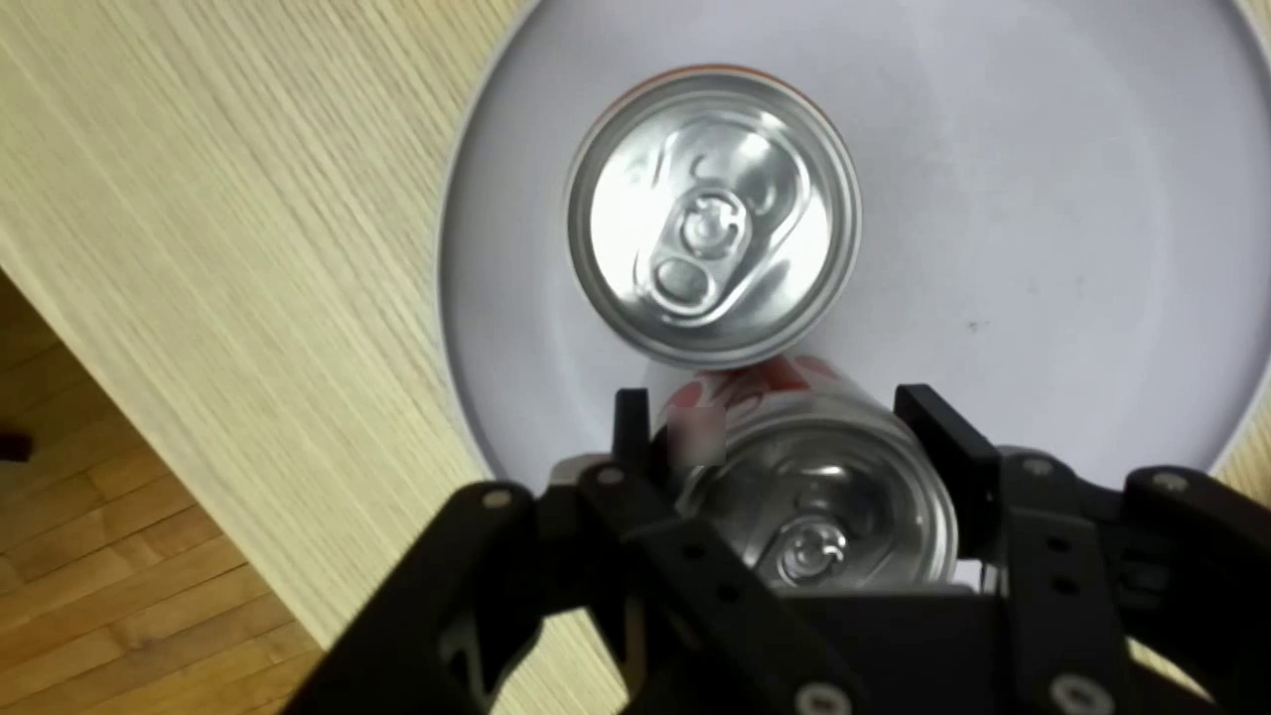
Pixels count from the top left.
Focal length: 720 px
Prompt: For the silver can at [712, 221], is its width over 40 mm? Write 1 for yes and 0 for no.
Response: 1

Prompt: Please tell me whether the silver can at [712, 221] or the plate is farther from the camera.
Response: plate

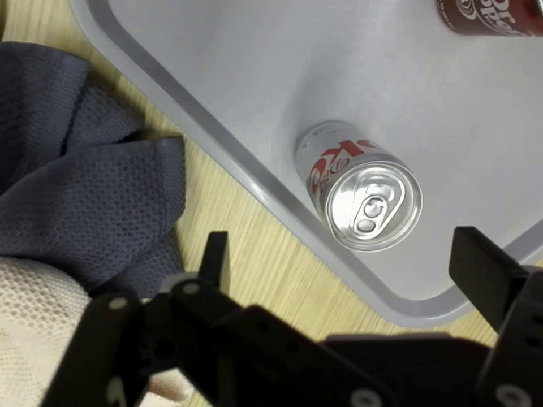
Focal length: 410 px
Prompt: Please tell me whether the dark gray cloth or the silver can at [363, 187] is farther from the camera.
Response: dark gray cloth

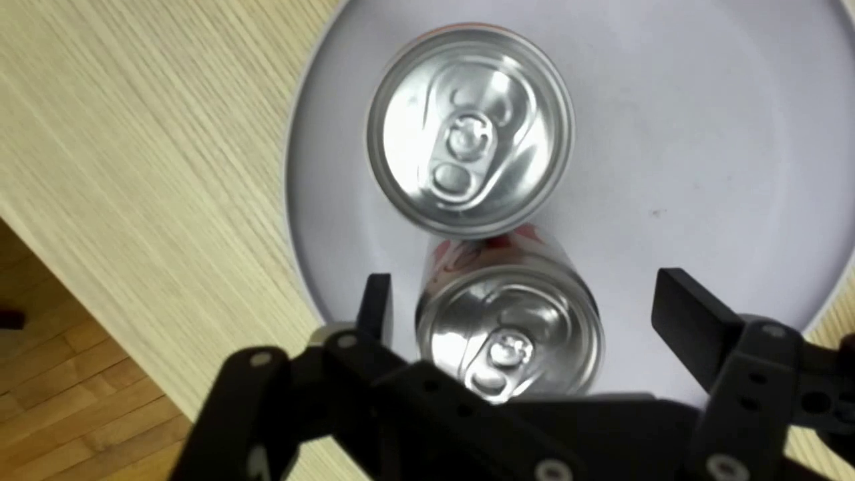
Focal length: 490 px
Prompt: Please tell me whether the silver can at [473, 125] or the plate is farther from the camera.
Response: plate

